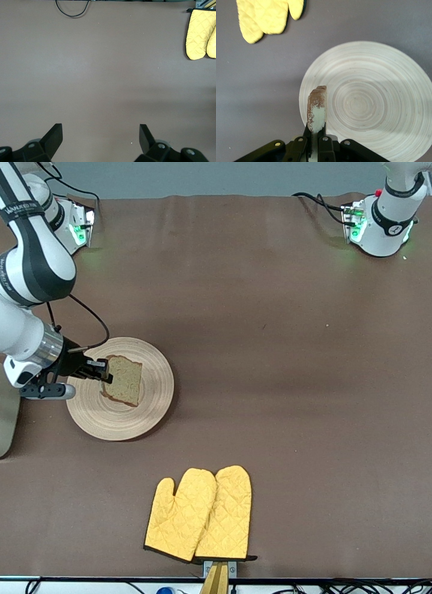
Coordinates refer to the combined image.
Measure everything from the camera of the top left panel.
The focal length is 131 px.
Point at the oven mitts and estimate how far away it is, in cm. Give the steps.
Location: (202, 33)
Edges: (200, 8), (200, 58)
Span in the image = 58 - 8 = 50 px
Real span ≈ 22.5 cm
Depth = focal length · real span / span in the image = 131 · 22.5 / 50 = 59.0 cm
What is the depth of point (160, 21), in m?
0.620
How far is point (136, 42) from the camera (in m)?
0.624
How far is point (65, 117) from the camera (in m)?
0.643
